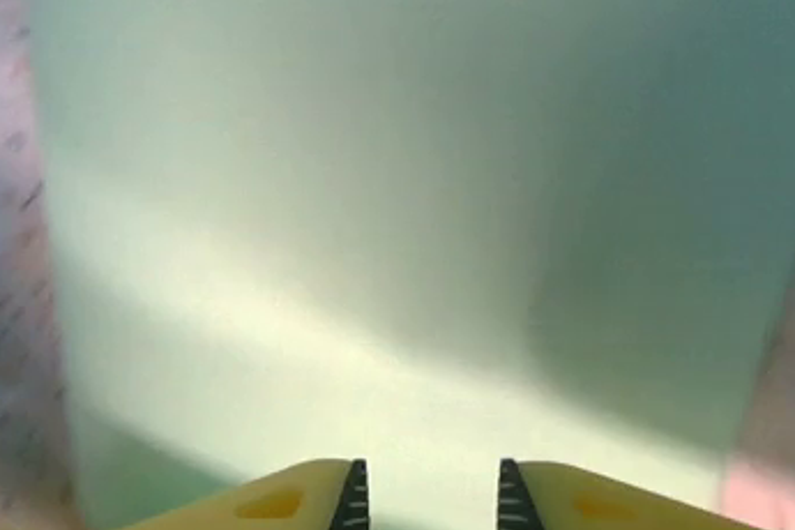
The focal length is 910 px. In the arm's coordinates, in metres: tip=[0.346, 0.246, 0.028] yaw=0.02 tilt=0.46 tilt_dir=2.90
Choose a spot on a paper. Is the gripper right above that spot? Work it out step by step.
Paper: at (441, 114)
Spot straight below the gripper: (500, 405)
Error right in the image ≈ -0.007 m
Error up in the image ≈ 0.036 m
Image right, in the arm's axes = (cos(yaw), sin(yaw)) = (cos(0.02), sin(0.02)) = (1.000, 0.020)
Image up, in the arm's axes = (-sin(yaw), cos(yaw)) = (-0.020, 1.000)
Move = error right · image right + error up · image up = -0.007 · (1.000, 0.020) + 0.036 · (-0.020, 1.000) = (-0.008, 0.036) m
Goal = tip + move = (0.346, 0.246) + (-0.008, 0.036) = (0.338, 0.282) m
Length of the move = √((-0.008)² + 0.036²) = 0.037 m
Lined up (within 0.02 m)? 0.037 ≥ 0.02, so no
